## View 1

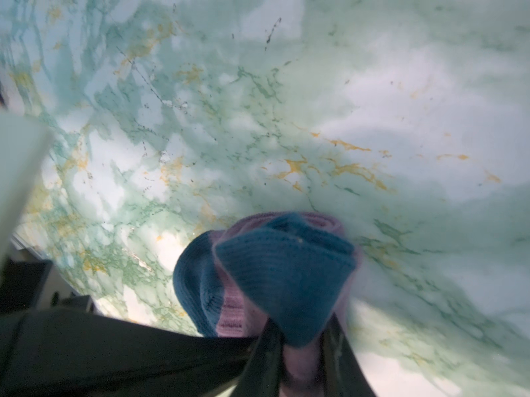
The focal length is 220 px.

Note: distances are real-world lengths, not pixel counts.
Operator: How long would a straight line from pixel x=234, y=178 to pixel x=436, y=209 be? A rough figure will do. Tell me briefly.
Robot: Going straight from pixel x=234, y=178 to pixel x=436, y=209 covers 107 mm.
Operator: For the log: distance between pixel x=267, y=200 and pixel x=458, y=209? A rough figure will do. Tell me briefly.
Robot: The 3D distance between pixel x=267, y=200 and pixel x=458, y=209 comes to 90 mm.
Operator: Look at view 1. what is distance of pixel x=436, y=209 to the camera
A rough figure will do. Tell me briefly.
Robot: The z-distance from the camera to pixel x=436, y=209 is 82 mm.
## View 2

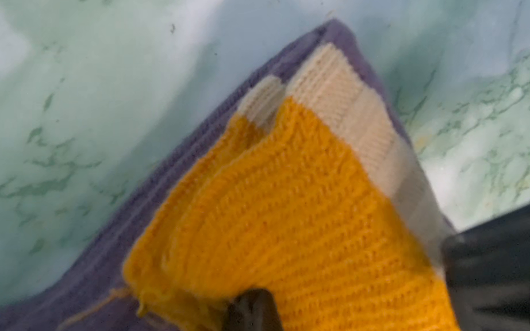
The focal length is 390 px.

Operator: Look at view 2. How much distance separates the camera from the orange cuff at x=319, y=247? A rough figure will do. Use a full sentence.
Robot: Seen from the camera, the orange cuff at x=319, y=247 lies at a depth of 91 mm.
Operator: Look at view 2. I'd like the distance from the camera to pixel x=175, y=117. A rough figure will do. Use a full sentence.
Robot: The distance between the camera and pixel x=175, y=117 comes out to 95 mm.
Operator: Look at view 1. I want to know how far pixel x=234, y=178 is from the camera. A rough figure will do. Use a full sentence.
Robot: The estimated depth of pixel x=234, y=178 from the camera is 141 mm.
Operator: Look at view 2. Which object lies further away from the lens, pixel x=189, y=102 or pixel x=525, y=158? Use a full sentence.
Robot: Of pixel x=189, y=102 and pixel x=525, y=158, the one sitting further away is pixel x=525, y=158.
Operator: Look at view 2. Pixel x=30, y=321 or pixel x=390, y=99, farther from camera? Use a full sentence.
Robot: Between pixel x=30, y=321 and pixel x=390, y=99, the more distant from the lens is pixel x=390, y=99.
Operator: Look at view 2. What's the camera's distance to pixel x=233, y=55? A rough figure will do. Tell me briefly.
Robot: Measured from the camera, pixel x=233, y=55 is 96 mm away.
